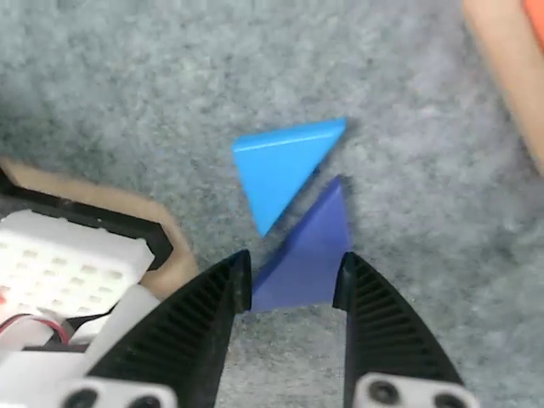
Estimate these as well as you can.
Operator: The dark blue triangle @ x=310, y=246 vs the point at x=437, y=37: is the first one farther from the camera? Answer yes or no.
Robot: Yes
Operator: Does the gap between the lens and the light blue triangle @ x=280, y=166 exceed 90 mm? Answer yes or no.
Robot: Yes
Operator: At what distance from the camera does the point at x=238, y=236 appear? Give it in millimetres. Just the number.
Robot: 145
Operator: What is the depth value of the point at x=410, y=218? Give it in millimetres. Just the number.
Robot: 129
